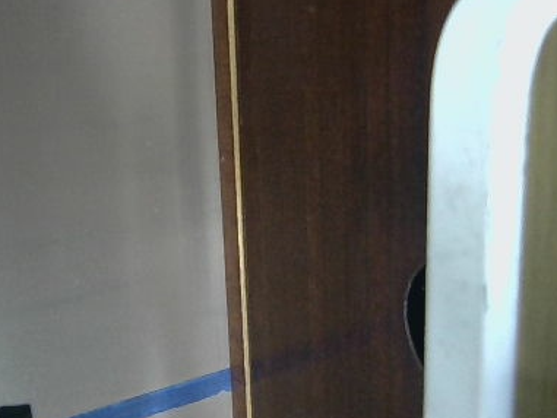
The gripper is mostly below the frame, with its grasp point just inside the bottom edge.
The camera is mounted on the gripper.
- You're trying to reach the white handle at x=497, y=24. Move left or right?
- Right
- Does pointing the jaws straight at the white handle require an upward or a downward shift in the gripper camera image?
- Up
